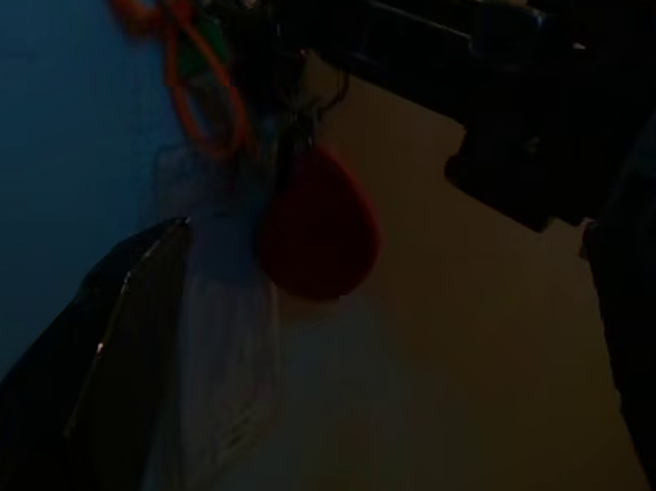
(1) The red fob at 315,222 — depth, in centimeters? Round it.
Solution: I'd say 19 centimeters.
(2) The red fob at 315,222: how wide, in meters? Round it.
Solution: 0.04 meters, roughly.
